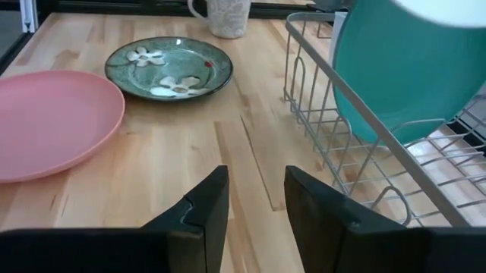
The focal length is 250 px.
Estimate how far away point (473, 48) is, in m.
0.316
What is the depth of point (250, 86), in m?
0.450
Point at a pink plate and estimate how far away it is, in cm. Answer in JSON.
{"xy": [63, 105], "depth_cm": 34.9}
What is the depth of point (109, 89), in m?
0.357
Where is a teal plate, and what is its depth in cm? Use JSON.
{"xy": [164, 68], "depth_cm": 44.4}
